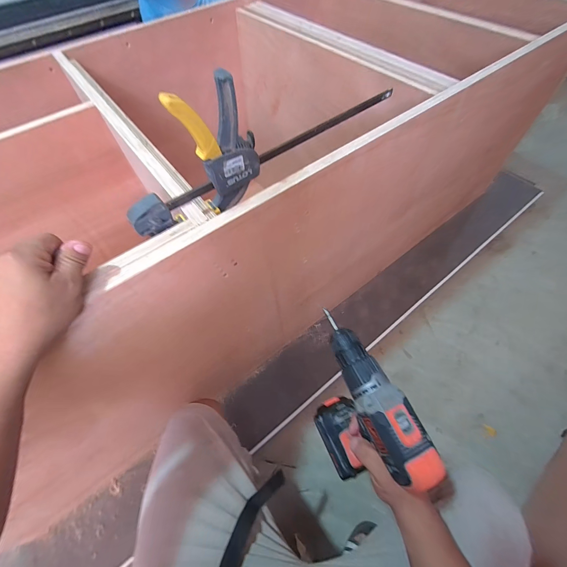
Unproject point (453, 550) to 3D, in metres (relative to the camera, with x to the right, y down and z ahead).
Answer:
(0.193, 0.303, 0.315)

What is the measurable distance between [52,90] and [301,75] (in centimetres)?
62.3

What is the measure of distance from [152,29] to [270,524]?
45.71 inches

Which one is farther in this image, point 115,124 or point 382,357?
point 382,357

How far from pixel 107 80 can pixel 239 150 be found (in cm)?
67.1

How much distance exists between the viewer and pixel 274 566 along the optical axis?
411mm

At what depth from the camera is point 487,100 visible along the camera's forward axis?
1.837ft

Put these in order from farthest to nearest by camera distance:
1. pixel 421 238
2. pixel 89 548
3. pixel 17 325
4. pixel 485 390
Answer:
pixel 421 238 > pixel 485 390 > pixel 89 548 > pixel 17 325

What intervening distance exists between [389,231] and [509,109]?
0.386 m

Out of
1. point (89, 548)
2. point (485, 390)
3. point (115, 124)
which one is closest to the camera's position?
point (115, 124)

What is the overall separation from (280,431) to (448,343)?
0.591 m

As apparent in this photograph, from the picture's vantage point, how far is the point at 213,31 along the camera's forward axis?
818 mm

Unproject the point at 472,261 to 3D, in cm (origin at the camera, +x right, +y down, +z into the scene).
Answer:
(70.1, -8.0, 102.8)

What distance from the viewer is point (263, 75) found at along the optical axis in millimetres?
875

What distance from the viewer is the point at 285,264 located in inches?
20.63

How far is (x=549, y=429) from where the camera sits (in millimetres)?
759

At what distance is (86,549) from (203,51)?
4.468ft

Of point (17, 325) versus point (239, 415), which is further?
point (239, 415)

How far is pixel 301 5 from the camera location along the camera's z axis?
36.11 inches

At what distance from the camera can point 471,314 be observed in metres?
0.934

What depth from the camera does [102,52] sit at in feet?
2.283

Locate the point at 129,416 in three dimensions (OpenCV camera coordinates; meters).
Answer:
(-0.302, 0.261, 0.544)

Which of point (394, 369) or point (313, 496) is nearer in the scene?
point (313, 496)
